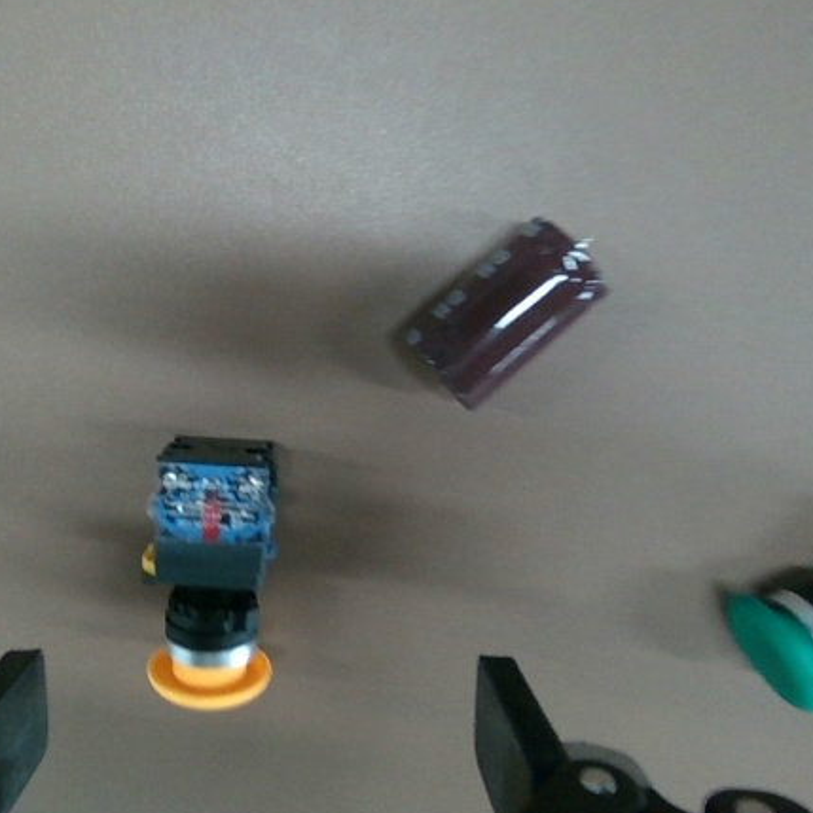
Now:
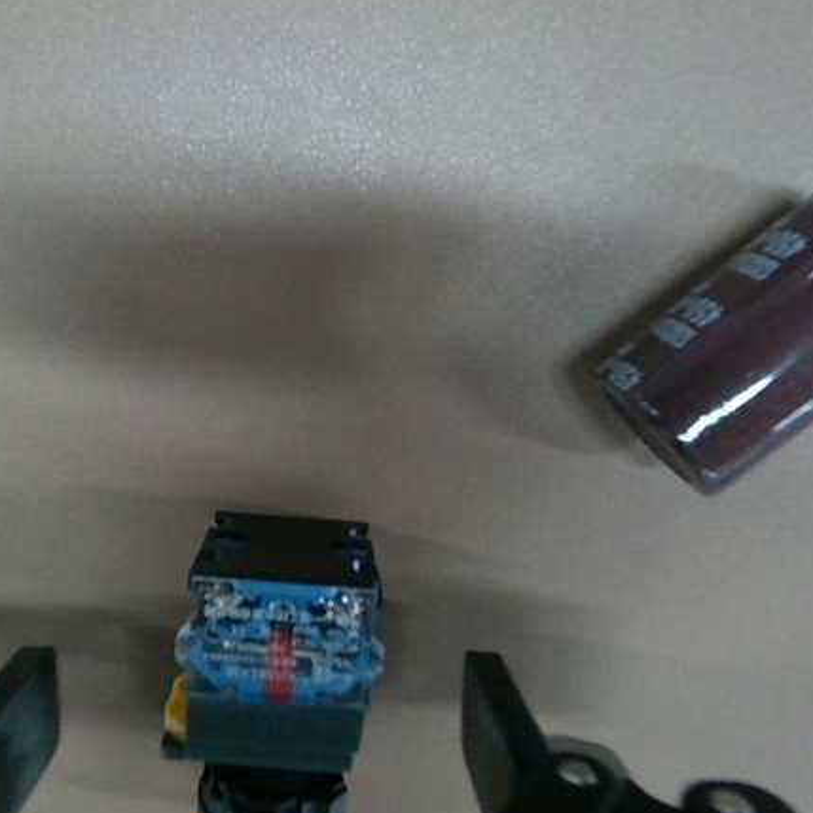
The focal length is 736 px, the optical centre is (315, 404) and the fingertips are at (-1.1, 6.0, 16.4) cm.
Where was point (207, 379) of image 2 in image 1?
[168, 348]
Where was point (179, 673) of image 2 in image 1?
[153, 546]
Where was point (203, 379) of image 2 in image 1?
[165, 348]
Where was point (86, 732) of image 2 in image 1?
[89, 593]
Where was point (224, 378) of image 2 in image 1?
[179, 347]
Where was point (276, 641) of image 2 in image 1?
[208, 503]
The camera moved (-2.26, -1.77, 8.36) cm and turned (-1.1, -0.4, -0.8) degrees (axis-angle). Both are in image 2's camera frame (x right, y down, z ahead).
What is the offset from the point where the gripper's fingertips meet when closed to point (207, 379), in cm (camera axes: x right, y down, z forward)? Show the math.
Same point in image 1: (168, 348)
Lens distortion: small
Corrected for the turn = (168, 348) rotated by (1.1, 0.4, 0.8) degrees = (174, 332)
Disparity in y = 332 − 379 = -47 px
Pixels from centre = 332 − 404 = -72 px
Depth = (focal length × move down − pixels from centre × move ahead) / disparity = (736 × (-1.77) − (-72) × 8.36) / (-47) = (-1302.72 − (-601.92)) / (-47) = -700.8 / (-47) = 14.9 cm
Right of the camera = (x − centre x) × depth / focal length = (207 − 315) × 14.9 / 736 = -2.2 cm
Down from the camera = (y − centre y) × depth / focal length = (379 − 404) × 14.9 / 736 = -0.5 cm
Offset = (right, down, depth) − fingertips = (-2.2, -0.5, 14.9) − (-1.1, 6.0, 16.4) = (-1.1, -6.5, -1.5) cm
Between the fingers? no
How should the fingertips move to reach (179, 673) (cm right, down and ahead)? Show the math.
Same point in image 1: (153, 546)
Lens distortion: small
Corrected for the turn = (153, 546) rotated by (1.1, 0.4, 0.8) degrees = (157, 529)
Disparity in y = 529 − 673 = -144 px
Pixels from centre = 529 − 404 = 125 px
Depth = (focal length × move down − pixels from centre × move ahead) / disparity = (736 × (-1.77) − 125 × 8.36) / (-144) = (-1302.72 − 1045) / (-144) = -2347.72 / (-144) = 16.3 cm
Right of the camera = (x − centre x) × depth / focal length = (179 − 315) × 16.3 / 736 = -3.0 cm
Down from the camera = (y − centre y) × depth / focal length = (673 − 404) × 16.3 / 736 = 6.0 cm
Offset = (right, down, depth) − fingertips = (-3.0, 6.0, 16.3) − (-1.1, 6.0, 16.4) = (-1.9, 0.0, -0.1) cm
Between the fingers? yes
